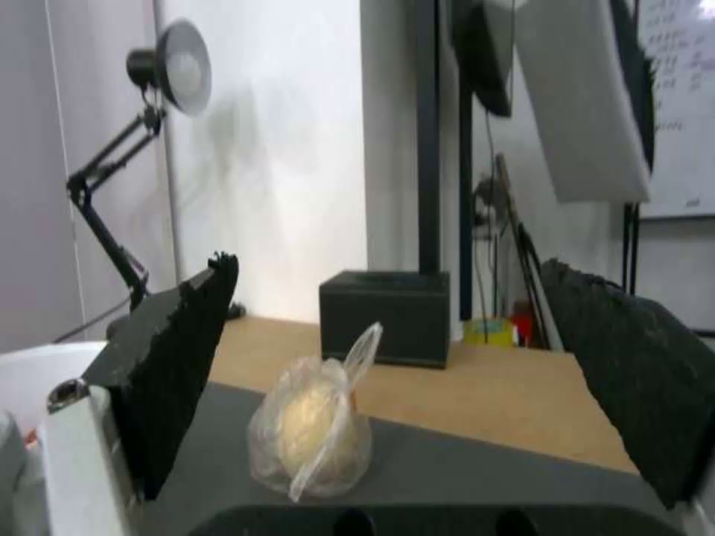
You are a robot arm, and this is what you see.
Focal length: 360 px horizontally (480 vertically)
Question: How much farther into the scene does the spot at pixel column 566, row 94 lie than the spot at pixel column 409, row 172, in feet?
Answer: about 1.7 ft

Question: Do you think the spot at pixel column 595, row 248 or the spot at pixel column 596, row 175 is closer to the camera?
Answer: the spot at pixel column 596, row 175

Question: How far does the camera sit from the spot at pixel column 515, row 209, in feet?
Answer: about 8.2 ft

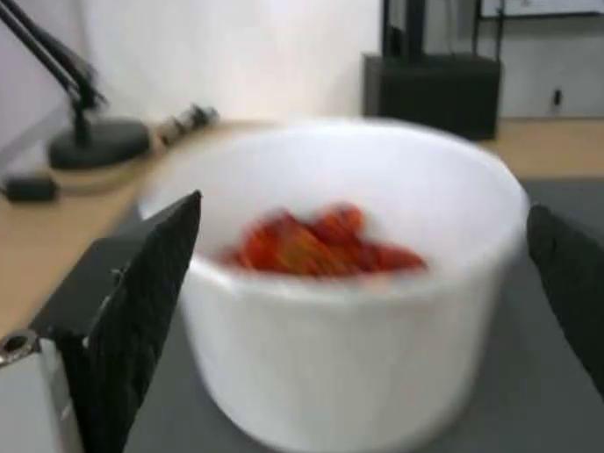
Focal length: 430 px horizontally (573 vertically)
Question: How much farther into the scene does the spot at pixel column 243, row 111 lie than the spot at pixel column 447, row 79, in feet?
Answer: about 0.6 ft

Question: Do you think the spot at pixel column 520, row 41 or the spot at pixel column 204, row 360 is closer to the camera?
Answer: the spot at pixel column 204, row 360

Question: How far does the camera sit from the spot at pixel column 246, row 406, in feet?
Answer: about 0.8 ft

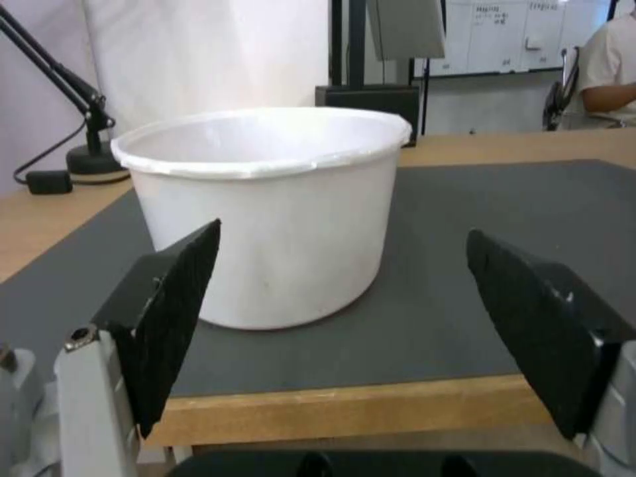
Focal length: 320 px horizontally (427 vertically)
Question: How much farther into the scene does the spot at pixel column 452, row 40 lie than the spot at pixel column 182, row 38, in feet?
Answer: about 6.3 ft

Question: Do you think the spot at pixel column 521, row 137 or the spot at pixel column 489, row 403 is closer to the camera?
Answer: the spot at pixel column 489, row 403

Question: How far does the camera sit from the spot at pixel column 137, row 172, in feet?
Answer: about 0.7 ft

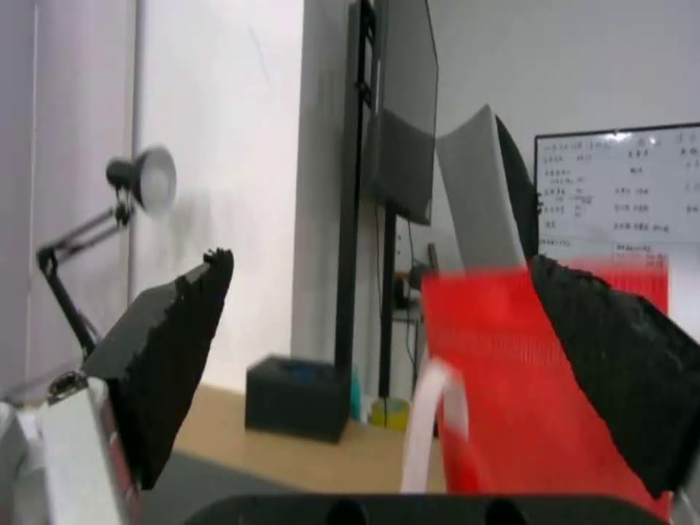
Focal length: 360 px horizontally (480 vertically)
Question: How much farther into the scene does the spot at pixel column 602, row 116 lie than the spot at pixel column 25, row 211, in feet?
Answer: about 4.5 ft

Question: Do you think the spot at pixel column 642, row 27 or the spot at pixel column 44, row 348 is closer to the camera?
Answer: the spot at pixel column 44, row 348

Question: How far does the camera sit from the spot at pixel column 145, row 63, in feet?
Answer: about 3.3 ft

